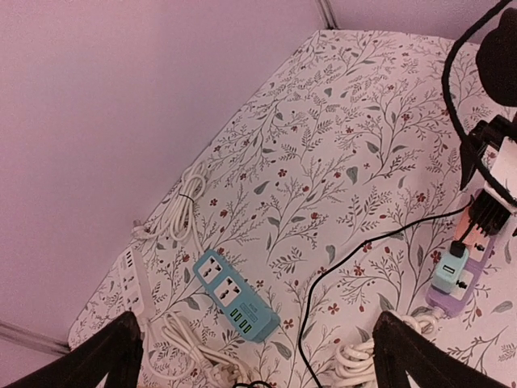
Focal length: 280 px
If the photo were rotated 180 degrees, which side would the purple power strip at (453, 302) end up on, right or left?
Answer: left
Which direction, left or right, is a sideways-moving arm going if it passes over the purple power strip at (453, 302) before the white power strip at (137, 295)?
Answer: left
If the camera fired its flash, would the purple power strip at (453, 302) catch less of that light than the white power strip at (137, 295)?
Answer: no
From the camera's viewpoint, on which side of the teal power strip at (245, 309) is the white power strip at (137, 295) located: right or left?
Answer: left
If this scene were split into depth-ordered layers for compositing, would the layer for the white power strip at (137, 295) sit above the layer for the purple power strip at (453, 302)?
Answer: no
